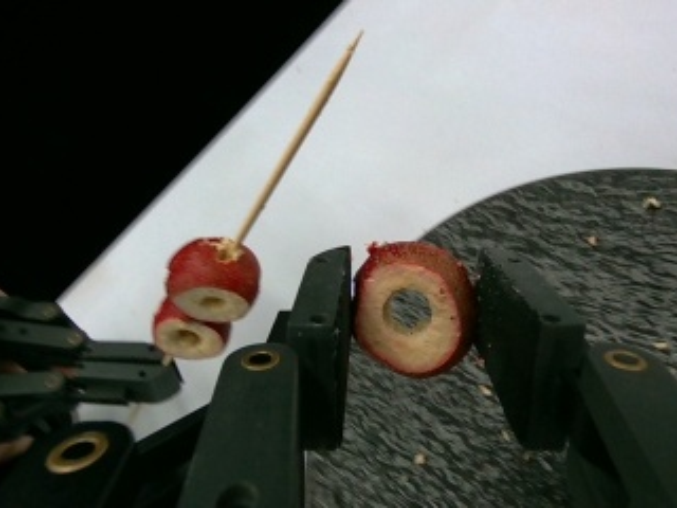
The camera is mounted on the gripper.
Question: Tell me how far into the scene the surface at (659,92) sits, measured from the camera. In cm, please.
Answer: 21.4

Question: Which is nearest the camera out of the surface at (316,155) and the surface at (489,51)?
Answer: surface at (489,51)

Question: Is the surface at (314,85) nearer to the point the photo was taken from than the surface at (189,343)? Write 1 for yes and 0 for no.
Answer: 0

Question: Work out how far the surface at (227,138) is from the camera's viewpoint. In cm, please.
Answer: 46.4

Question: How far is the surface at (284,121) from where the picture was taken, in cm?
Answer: 41.4

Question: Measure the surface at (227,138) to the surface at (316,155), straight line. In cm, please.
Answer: 14.8

